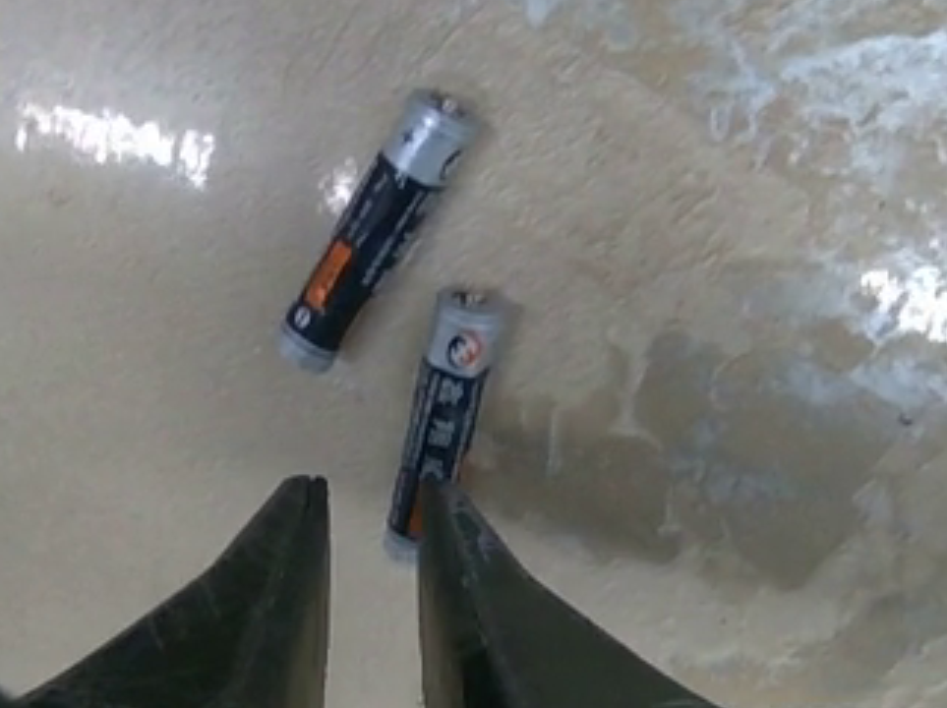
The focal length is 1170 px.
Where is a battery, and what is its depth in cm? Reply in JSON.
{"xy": [411, 166], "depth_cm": 15.0}
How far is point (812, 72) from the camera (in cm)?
14.5
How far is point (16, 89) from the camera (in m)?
0.168
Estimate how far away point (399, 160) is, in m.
0.150
